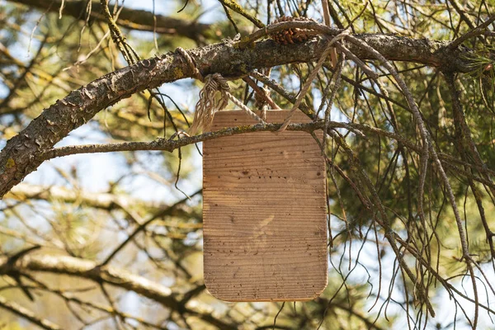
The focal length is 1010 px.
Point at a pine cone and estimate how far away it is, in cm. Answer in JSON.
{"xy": [291, 32], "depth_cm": 110.8}
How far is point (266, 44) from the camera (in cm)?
112.1
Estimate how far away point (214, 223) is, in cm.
112.7
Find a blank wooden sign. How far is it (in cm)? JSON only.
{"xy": [264, 213], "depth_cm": 113.1}
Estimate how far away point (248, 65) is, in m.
1.116
